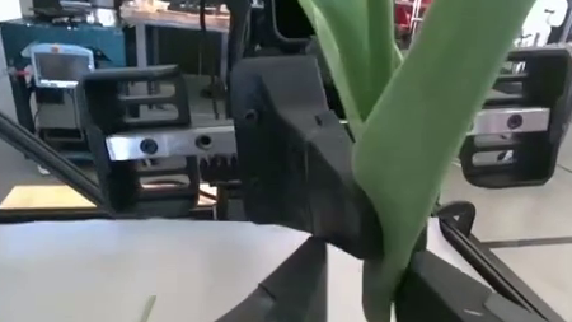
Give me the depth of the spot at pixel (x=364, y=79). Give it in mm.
The estimated depth of the spot at pixel (x=364, y=79) from the camera is 79 mm.

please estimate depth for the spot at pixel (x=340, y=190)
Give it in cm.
The spot at pixel (x=340, y=190) appears at a camera distance of 9.4 cm.

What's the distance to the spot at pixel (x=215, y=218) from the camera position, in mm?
The range from the camera to the spot at pixel (x=215, y=218) is 680 mm.

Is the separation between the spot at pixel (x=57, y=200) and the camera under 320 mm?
No.

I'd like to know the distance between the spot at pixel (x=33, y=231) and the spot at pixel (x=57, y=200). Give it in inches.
The spot at pixel (x=33, y=231) and the spot at pixel (x=57, y=200) are 3.3 in apart.

